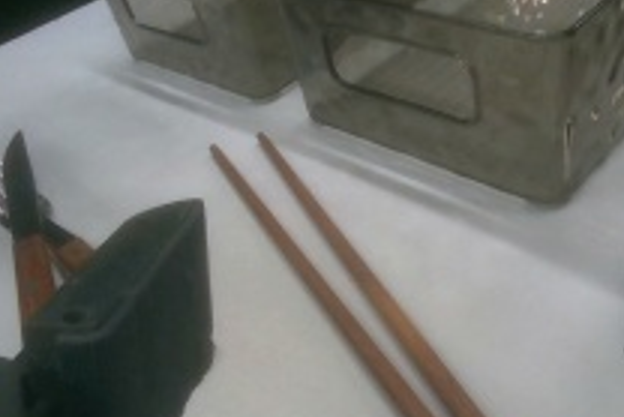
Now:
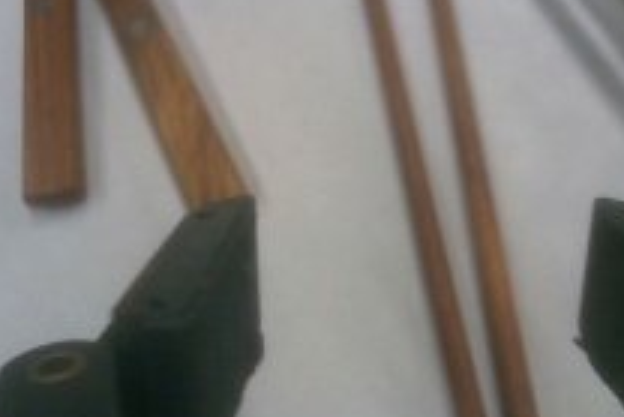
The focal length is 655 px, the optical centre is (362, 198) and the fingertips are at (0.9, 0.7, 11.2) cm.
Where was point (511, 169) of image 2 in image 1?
[391, 270]
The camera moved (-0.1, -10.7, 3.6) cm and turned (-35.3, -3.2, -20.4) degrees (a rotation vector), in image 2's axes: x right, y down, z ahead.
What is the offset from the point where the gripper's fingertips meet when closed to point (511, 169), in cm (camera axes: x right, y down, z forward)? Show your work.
Match in image 1: (391, 270)
Lens distortion: small
With the camera's turn undone = (391, 270) rotated by (35.3, 3.2, 20.4) degrees = (484, -141)
Shift in y = -141 - 169 = -310 px
Pixels from centre = -141 - 198 = -339 px
Depth = (focal length * move down - pixels from centre * move ahead) / shift = (655 * (-10.7) - (-339) * 3.6) / (-310) = (-7008.5 - (-1220.4)) / (-310) = -5788.1 / (-310) = 18.7 cm
Right of the camera = (x - centre x) * depth / focal length = (511 - 362) * 18.7 / 655 = 4.3 cm
Down from the camera = (y - centre y) * depth / focal length = (169 - 198) * 18.7 / 655 = -0.8 cm
From the fingertips = (right, down, depth) - fingertips = (4.3, -0.8, 18.7) - (0.9, 0.7, 11.2) = (3.4, -1.5, 7.5) cm
Would closing now pinch that exact spot? no
